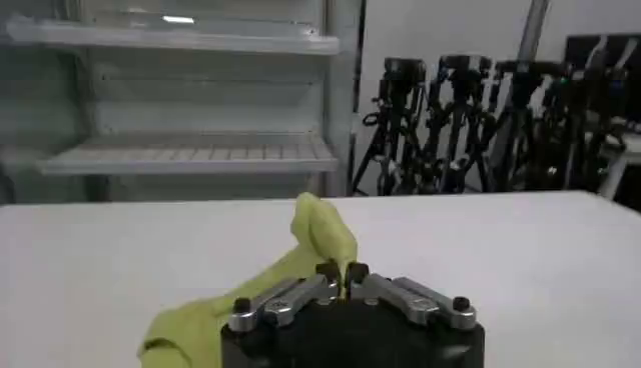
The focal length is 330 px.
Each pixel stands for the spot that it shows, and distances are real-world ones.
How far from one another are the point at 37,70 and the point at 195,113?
19.07 inches

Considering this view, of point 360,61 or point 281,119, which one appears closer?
point 360,61

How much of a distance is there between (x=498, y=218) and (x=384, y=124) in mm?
752

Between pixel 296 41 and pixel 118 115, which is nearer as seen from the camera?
pixel 296 41

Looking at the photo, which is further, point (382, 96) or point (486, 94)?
point (486, 94)

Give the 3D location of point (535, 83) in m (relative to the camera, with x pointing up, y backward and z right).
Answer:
(0.408, -1.277, 0.832)

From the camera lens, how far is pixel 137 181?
1.356 metres

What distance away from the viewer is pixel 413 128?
1.125m

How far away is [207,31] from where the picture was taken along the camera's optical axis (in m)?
1.235

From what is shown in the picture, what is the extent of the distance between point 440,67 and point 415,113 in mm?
228

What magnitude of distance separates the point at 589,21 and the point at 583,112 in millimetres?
705

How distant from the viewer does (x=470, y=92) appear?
124.5 cm

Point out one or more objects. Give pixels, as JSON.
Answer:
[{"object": "shirt", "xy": [317, 232]}]

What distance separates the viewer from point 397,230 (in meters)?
0.547

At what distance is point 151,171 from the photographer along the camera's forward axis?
100.9 centimetres

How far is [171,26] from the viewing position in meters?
1.215

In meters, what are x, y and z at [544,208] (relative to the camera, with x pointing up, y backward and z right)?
(-0.041, -0.657, 0.446)

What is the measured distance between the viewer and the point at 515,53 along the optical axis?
65.82 inches
